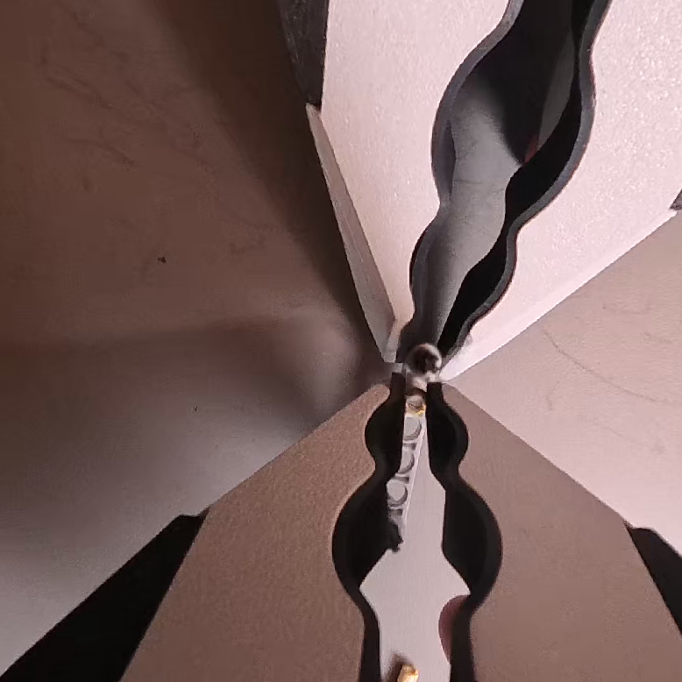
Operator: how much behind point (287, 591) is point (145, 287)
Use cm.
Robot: 8.9 cm
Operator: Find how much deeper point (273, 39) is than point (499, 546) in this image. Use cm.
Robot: 8.2 cm
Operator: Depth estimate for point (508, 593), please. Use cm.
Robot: 7.8 cm
